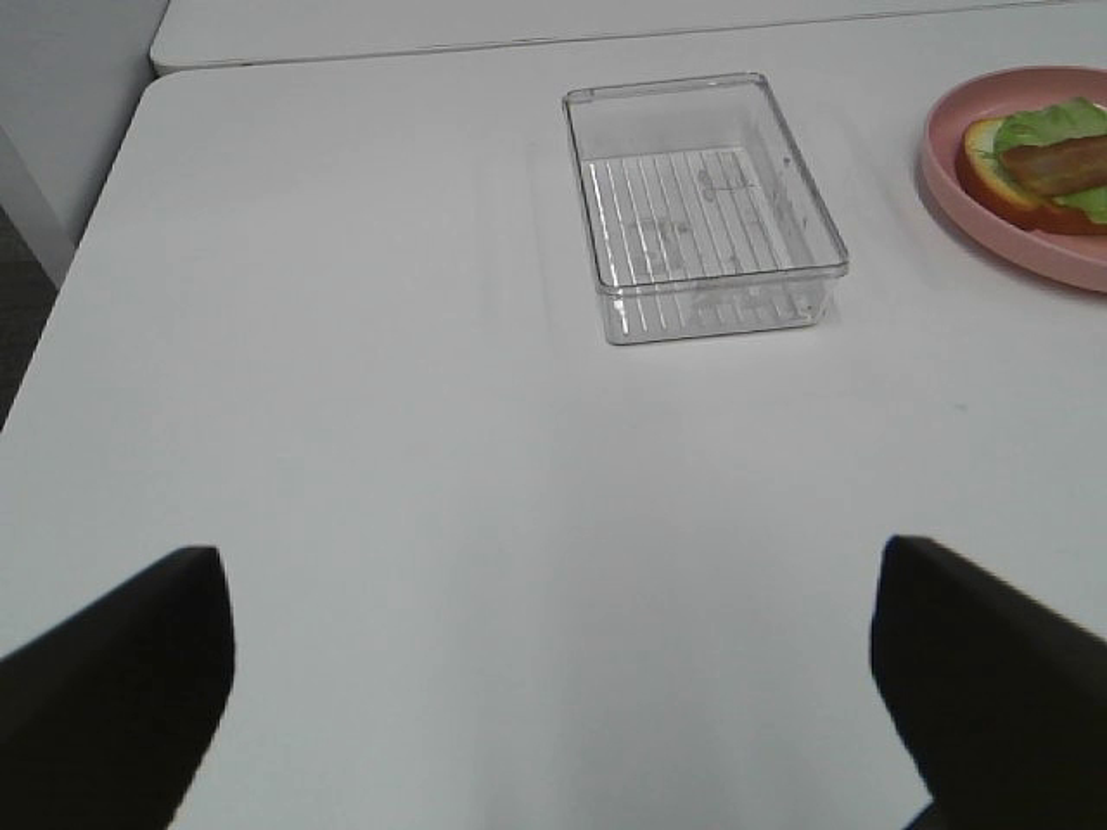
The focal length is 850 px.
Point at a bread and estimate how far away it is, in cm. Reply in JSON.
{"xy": [981, 173], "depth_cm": 52.7}
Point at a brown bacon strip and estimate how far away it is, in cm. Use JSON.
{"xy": [1069, 165], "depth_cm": 50.5}
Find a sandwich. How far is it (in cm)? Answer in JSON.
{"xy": [1031, 165], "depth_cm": 51.2}
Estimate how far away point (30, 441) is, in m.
0.451
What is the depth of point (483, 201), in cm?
56.7
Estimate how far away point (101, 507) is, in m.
0.423
